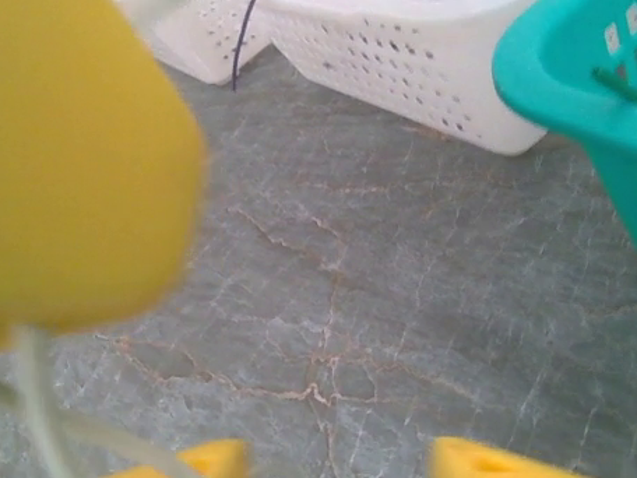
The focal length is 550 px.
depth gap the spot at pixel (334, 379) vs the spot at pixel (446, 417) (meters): 0.03
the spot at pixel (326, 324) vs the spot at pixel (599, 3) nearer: spot at pixel (599, 3)
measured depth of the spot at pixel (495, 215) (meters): 0.25
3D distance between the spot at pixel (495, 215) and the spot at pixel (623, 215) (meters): 0.08
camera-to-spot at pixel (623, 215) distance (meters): 0.17
